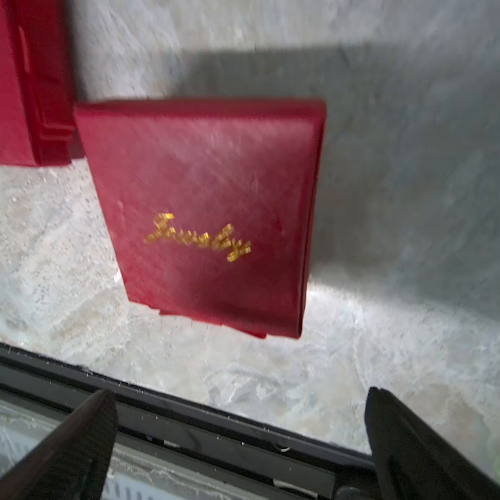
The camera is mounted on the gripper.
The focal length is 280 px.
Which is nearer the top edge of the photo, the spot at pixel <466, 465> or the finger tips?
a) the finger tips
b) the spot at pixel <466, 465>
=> a
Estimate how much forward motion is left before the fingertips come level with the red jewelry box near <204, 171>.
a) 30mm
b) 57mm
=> a
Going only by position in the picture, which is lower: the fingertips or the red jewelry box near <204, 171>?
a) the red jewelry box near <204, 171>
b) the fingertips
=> b
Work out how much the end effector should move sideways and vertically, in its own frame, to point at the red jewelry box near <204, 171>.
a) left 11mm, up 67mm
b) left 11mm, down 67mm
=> a
